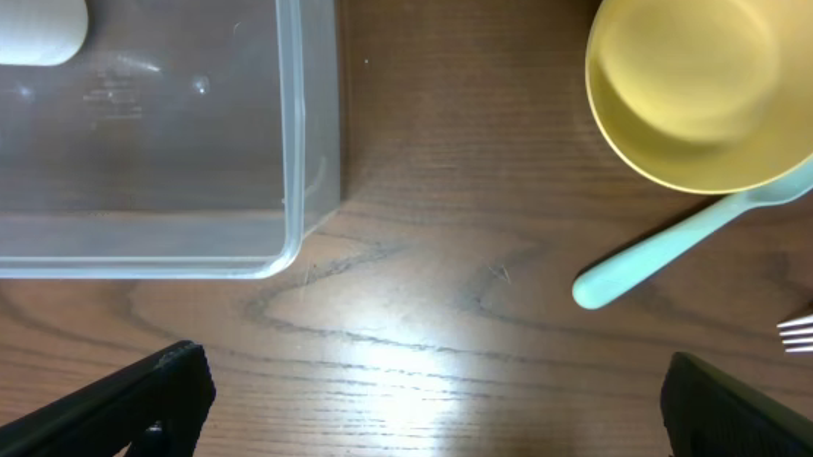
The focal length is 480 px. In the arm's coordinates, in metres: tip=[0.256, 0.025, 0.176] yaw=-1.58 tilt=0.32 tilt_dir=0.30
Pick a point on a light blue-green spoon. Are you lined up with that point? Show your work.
Light blue-green spoon: pixel (616, 275)
Where the gripper would land: (463, 233)
Offset right in the image ≈ 0.088 m
Offset up in the image ≈ -0.021 m
Image right, in the arm's axes = (cos(yaw), sin(yaw)) = (cos(-1.58), sin(-1.58)) = (-0.009, -1.000)
Image up, in the arm's axes = (-sin(yaw), cos(yaw)) = (1.000, -0.009)
Move = offset right × image right + offset up × image up = 0.088 × (-0.009, -1.000) + (-0.021) × (1.000, -0.009) = (-0.022, -0.088) m
Target = tip + move = (0.256, 0.025) + (-0.022, -0.088) = (0.234, -0.063) m
Length of the move = √((-0.022)² + (-0.088)²) = 0.091 m
Lined up (within 0.02 m)? 0.091 ≥ 0.02, so no
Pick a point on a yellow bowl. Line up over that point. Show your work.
Yellow bowl: pixel (727, 53)
Where the gripper would land: (463, 233)
Offset right in the image ≈ 0.138 m
Offset up in the image ≈ 0.101 m
Image right, in the arm's axes = (cos(yaw), sin(yaw)) = (cos(-1.58), sin(-1.58)) = (-0.009, -1.000)
Image up, in the arm's axes = (-sin(yaw), cos(yaw)) = (1.000, -0.009)
Move = offset right × image right + offset up × image up = 0.138 × (-0.009, -1.000) + 0.101 × (1.000, -0.009) = (0.100, -0.139) m
Target = tip + move = (0.256, 0.025) + (0.100, -0.139) = (0.356, -0.114) m
Length of the move = √(0.100² + (-0.139)²) = 0.171 m
Lined up already (within 0.02 m)? 0.171 ≥ 0.02, so no
